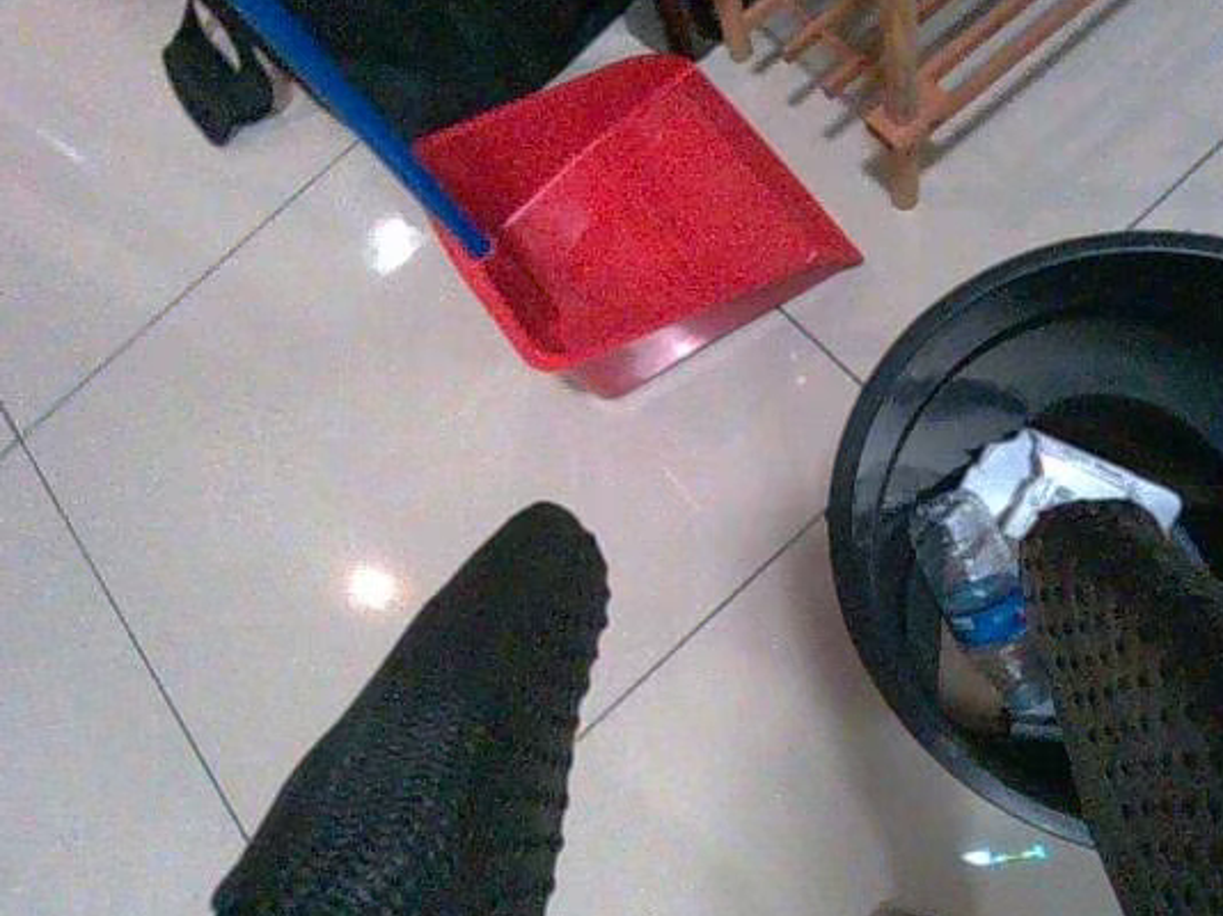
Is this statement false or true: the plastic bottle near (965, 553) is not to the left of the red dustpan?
true
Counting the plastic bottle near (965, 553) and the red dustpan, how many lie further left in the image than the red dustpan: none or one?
none
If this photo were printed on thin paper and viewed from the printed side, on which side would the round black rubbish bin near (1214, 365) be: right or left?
right
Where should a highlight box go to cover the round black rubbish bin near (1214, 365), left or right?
right
